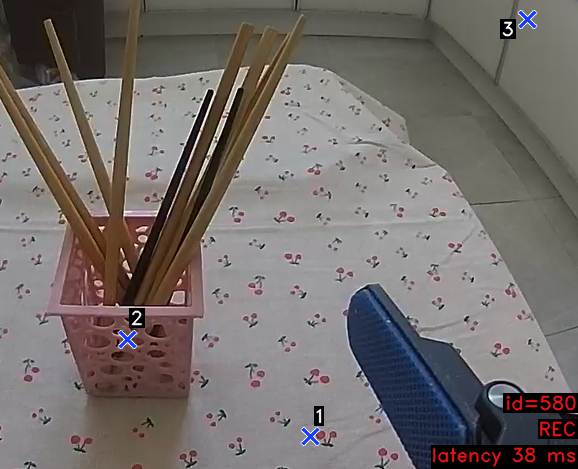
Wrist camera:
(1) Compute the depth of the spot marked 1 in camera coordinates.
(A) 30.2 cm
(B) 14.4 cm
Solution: A
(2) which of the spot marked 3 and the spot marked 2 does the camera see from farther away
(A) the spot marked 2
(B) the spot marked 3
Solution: B
